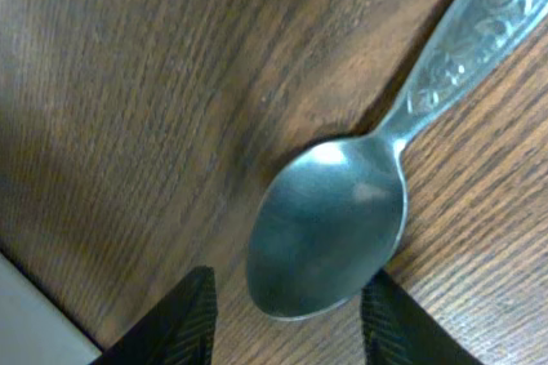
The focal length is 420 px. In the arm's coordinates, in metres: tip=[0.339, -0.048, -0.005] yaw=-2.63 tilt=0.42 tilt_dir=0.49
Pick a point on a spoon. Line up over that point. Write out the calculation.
Spoon: at (330, 223)
Where the gripper would land: (287, 281)
Gap right in the picture ~ 0.009 m
Gap up in the picture ~ 0.018 m
Picture right, in the arm's axes = (cos(yaw), sin(yaw)) = (cos(-2.63), sin(-2.63)) = (-0.872, -0.490)
Picture up, in the arm's axes = (-sin(yaw), cos(yaw)) = (0.490, -0.872)
Move = gap right * picture right + gap up * picture up = 0.009 * (-0.872, -0.490) + 0.018 * (0.490, -0.872) = (0.001, -0.020) m
Target = tip + move = (0.339, -0.048) + (0.001, -0.020) = (0.340, -0.068) m
Length of the move = sqrt(0.001**2 + (-0.020)**2) = 0.02002 m
Lined up to begin with (within 0.02 m)? 0.02002 >= 0.02, so no
